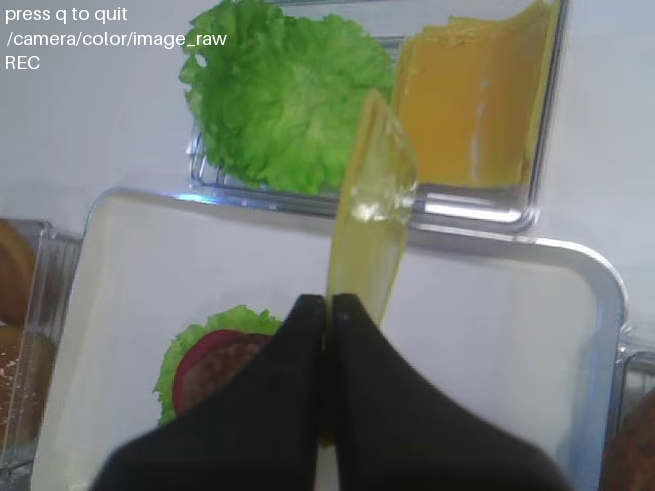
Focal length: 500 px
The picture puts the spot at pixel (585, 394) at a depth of 0.255 meters.
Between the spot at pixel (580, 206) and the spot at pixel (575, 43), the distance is 0.094 meters.
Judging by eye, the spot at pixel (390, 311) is 0.304 meters from the camera.
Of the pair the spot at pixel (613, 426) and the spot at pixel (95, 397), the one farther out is the spot at pixel (95, 397).
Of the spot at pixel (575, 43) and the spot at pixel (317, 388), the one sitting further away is the spot at pixel (575, 43).
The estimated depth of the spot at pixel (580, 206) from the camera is 0.271 meters.
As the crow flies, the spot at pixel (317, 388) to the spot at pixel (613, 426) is 0.180 meters.
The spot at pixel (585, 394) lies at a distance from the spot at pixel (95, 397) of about 0.340 meters.
